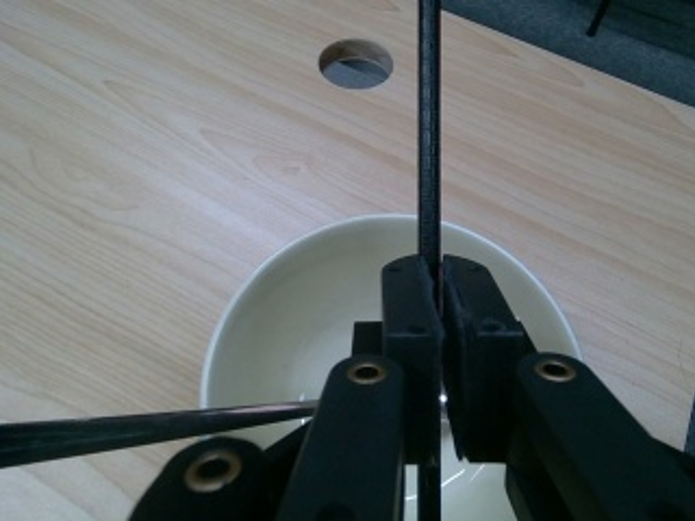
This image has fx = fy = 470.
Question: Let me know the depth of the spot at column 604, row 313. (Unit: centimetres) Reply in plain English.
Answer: The spot at column 604, row 313 lies at roughly 22.9 cm from the camera.

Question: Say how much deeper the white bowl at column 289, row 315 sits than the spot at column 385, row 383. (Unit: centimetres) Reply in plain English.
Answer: Depth-wise, the white bowl at column 289, row 315 exceeds the spot at column 385, row 383 by 11.4 cm.

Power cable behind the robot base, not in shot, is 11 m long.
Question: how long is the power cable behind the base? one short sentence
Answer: The power cable is 11 m long.

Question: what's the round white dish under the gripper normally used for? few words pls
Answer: Holding food

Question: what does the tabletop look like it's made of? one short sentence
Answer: It looks like light wood or a wood-effect laminate.

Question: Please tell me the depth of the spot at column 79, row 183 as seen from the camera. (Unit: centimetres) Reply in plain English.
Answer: The spot at column 79, row 183 appears at a camera distance of 27.0 cm.

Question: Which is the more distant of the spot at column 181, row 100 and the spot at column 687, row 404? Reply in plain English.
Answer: Of the pair the spot at column 181, row 100 and the spot at column 687, row 404, the one farther out is the spot at column 181, row 100.

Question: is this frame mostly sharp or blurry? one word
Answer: Blurry

